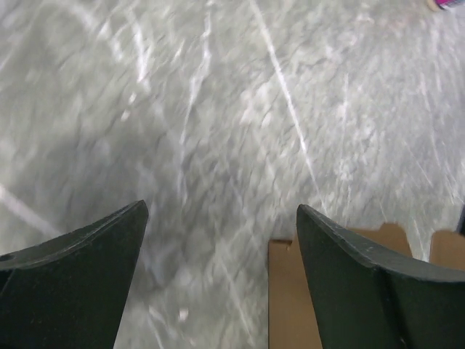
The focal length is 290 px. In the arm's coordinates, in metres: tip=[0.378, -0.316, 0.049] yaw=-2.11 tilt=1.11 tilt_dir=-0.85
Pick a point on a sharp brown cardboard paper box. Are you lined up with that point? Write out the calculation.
Sharp brown cardboard paper box: pixel (293, 302)
Spot straight below the gripper: (194, 211)
Offset right in the image ≈ 0.071 m
Offset up in the image ≈ -0.062 m
Image right, in the arm's axes = (cos(yaw), sin(yaw)) = (cos(-2.11), sin(-2.11)) = (-0.513, -0.858)
Image up, in the arm's axes = (-sin(yaw), cos(yaw)) = (0.858, -0.513)
Move = offset right × image right + offset up × image up = 0.071 × (-0.513, -0.858) + (-0.062) × (0.858, -0.513) = (-0.090, -0.029) m
Target = tip + move = (0.378, -0.316) + (-0.090, -0.029) = (0.288, -0.345) m
Distance to move = √((-0.090)² + (-0.029)²) = 0.095 m
Lined up (within 0.02 m)? 0.095 ≥ 0.02, so no
